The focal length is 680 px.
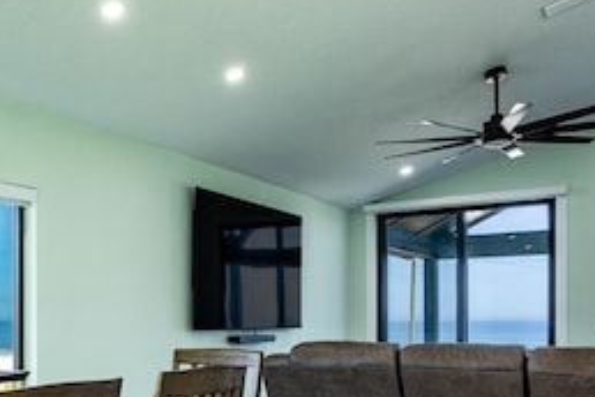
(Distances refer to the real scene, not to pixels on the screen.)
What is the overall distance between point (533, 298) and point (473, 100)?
2901mm

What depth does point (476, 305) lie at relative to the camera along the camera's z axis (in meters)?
8.31

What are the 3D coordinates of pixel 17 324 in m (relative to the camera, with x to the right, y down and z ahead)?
(-1.71, 0.75, 3.87)

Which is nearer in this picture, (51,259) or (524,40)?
(51,259)

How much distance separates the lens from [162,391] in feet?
5.79

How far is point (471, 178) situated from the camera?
848cm

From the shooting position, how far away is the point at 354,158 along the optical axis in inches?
274

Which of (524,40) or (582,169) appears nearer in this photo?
(524,40)

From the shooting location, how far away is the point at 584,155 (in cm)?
800

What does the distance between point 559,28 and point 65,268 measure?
11.9 feet

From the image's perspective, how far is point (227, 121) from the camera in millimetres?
5249

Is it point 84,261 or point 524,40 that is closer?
point 84,261

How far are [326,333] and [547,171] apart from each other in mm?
2877

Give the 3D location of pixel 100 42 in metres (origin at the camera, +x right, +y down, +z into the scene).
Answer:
(-1.07, -0.83, 3.69)

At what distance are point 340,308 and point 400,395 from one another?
500 centimetres

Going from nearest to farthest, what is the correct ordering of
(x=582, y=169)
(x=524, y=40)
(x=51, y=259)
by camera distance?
(x=51, y=259) < (x=524, y=40) < (x=582, y=169)

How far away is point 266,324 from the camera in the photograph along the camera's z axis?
6.38 metres

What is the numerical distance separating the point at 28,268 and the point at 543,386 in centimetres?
285

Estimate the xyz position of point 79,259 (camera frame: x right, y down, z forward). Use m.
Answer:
(-1.44, 0.39, 4.33)

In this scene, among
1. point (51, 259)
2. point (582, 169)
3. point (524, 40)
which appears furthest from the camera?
point (582, 169)

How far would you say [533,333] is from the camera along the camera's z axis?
8.05 meters

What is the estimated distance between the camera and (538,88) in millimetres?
6439

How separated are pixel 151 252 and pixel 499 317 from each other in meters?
4.66
